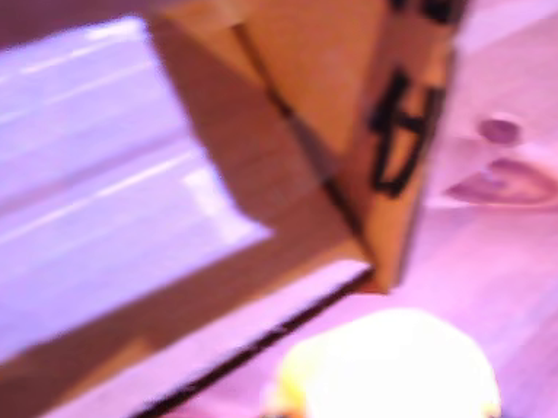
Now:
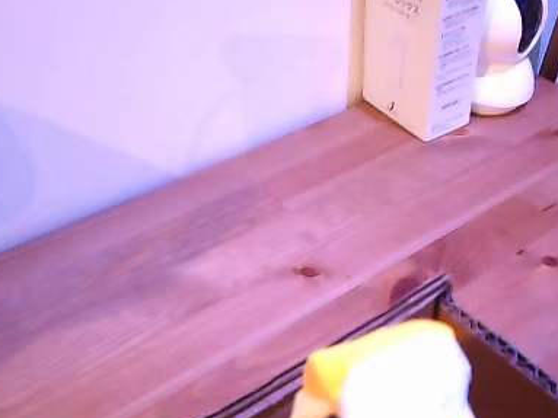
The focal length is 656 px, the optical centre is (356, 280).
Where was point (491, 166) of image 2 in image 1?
out of view
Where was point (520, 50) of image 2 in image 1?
out of view
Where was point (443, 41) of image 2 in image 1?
out of view
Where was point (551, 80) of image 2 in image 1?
out of view
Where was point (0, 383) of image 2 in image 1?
out of view
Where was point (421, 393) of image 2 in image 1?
moved
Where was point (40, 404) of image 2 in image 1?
out of view
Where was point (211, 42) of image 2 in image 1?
out of view
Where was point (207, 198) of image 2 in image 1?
out of view
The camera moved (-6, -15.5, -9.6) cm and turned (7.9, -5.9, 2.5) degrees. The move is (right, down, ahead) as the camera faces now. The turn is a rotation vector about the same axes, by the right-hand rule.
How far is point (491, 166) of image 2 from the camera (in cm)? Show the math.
In image 1: out of view, so can't triangulate
Estimated depth: about 54.4 cm
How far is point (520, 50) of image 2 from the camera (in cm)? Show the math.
In image 1: out of view, so can't triangulate
Estimated depth: about 56.9 cm
